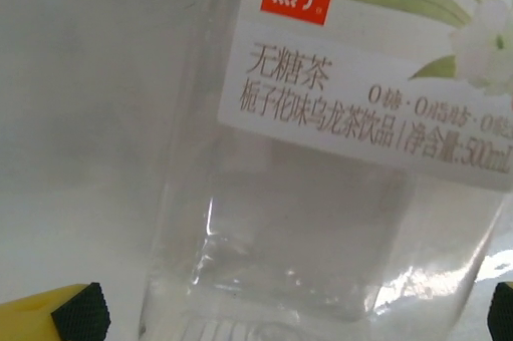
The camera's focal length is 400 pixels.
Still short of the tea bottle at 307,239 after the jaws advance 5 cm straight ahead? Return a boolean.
False
